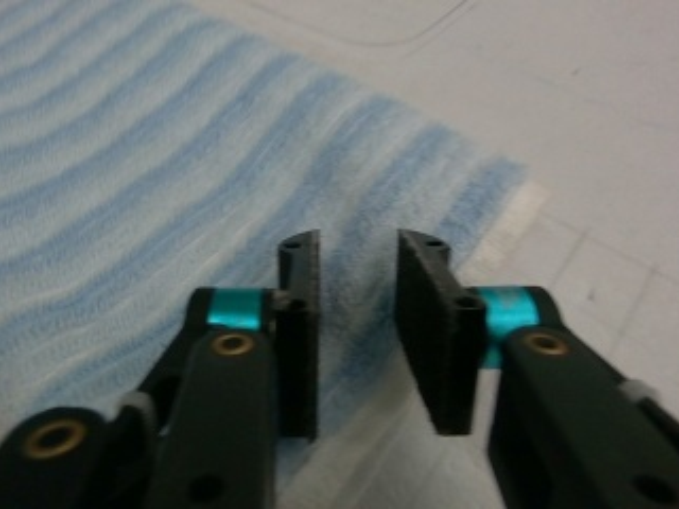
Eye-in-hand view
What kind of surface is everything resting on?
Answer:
A whitish flat surface with faint lines
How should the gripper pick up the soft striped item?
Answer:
Pinch it by a corner or edge and lift gently
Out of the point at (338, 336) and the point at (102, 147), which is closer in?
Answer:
The point at (338, 336)
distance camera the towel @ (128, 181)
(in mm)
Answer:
142 millimeters
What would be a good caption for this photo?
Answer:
A black robot gripper hovers over the corner of a blue and white striped towel.
